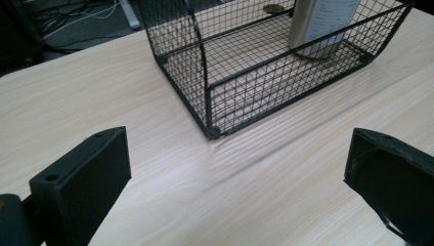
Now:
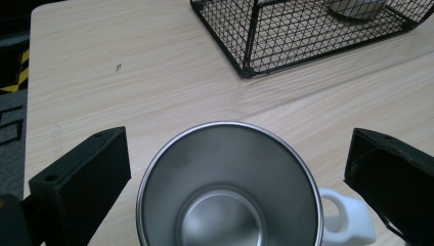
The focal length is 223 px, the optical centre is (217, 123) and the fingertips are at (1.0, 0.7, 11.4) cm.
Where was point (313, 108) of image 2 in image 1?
[282, 165]
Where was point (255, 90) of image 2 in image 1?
[223, 152]
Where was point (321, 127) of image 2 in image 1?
[291, 187]
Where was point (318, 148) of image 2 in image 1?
[289, 212]
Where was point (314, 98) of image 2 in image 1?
[282, 154]
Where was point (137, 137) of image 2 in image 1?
[107, 225]
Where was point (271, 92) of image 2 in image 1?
[239, 152]
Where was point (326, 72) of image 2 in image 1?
[291, 121]
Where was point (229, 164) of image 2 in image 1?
out of view
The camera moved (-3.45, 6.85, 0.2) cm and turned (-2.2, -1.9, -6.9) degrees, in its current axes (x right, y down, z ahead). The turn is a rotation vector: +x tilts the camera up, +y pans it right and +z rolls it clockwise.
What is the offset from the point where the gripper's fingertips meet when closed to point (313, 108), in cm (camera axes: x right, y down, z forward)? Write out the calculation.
Same point in image 1: (282, 165)
Lens distortion: small
With the camera's turn undone = (282, 165) rotated by (2.2, 1.9, 6.9) degrees = (285, 165)
Shift in y = 165 - 108 = 57 px
Pixels from centre = 165 - 123 = 42 px
Depth = (focal length * move down - pixels from centre * move ahead) / shift = (223 * 6.85 - 42 * 0.2) / 57 = (1527.55 - 8.4) / 57 = 1519.15 / 57 = 26.7 cm
Right of the camera = (x - centre x) * depth / focal length = (313 - 217) * 26.7 / 223 = 11.5 cm
Down from the camera = (y - centre y) * depth / focal length = (108 - 123) * 26.7 / 223 = -1.8 cm
Offset = (right, down, depth) - fingertips = (11.5, -1.8, 26.7) - (1.0, 0.7, 11.4) = (10.5, -2.5, 15.3) cm
Between the fingers? no
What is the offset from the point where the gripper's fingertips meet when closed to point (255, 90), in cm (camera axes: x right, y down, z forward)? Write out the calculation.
Same point in image 1: (223, 152)
Lens distortion: small
With the camera's turn undone = (223, 152) rotated by (2.2, 1.9, 6.9) degrees = (227, 144)
Shift in y = 144 - 90 = 54 px
Pixels from centre = 144 - 123 = 21 px
Depth = (focal length * move down - pixels from centre * move ahead) / shift = (223 * 6.85 - 21 * 0.2) / 54 = (1527.55 - 4.2) / 54 = 1523.35 / 54 = 28.2 cm
Right of the camera = (x - centre x) * depth / focal length = (255 - 217) * 28.2 / 223 = 4.8 cm
Down from the camera = (y - centre y) * depth / focal length = (90 - 123) * 28.2 / 223 = -4.2 cm
Offset = (right, down, depth) - fingertips = (4.8, -4.2, 28.2) - (1.0, 0.7, 11.4) = (3.8, -4.9, 16.8) cm
Between the fingers? no
